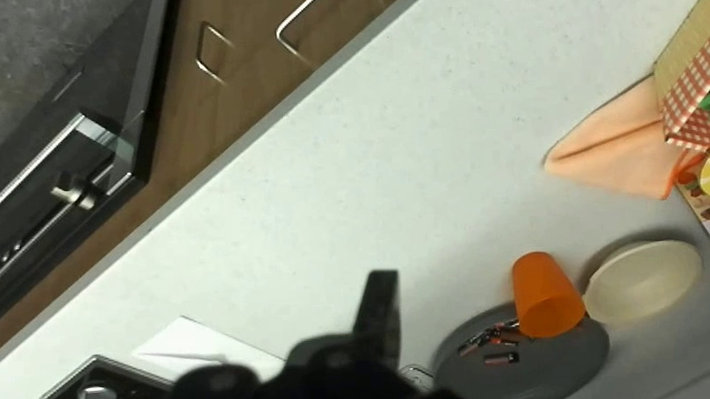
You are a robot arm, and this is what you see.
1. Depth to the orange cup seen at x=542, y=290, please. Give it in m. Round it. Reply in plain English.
The z-distance from the camera to the orange cup seen at x=542, y=290 is 0.78 meters.
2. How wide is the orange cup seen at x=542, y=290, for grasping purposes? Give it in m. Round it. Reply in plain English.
The width across the orange cup seen at x=542, y=290 works out to 0.08 meters.
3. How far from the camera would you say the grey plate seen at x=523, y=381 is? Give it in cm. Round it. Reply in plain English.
From the viewpoint of this photo, the grey plate seen at x=523, y=381 is 94 centimeters away.
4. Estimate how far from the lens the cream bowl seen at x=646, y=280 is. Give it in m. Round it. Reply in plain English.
The cream bowl seen at x=646, y=280 sits 0.86 meters from the camera.
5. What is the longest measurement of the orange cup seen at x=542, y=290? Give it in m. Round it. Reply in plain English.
The physical length of the orange cup seen at x=542, y=290 comes to roughly 0.11 meters.
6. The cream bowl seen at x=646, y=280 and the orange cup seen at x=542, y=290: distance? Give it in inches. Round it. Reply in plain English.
The cream bowl seen at x=646, y=280 and the orange cup seen at x=542, y=290 are 7 inches apart.
